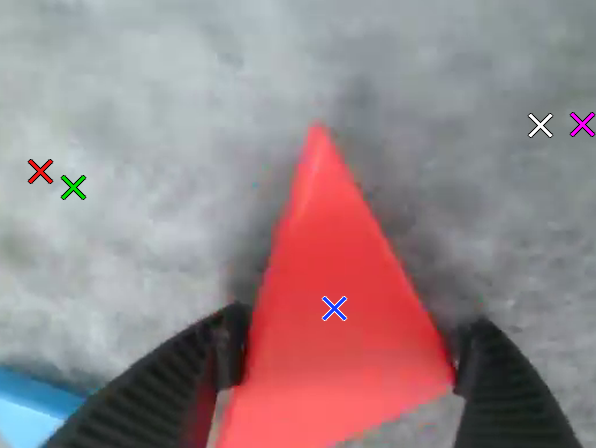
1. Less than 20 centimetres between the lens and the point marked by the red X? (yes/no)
yes
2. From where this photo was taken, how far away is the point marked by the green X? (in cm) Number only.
10.3
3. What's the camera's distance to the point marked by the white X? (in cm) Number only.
9.4
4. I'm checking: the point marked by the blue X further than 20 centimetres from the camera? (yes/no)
no
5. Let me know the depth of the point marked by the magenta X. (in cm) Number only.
9.4
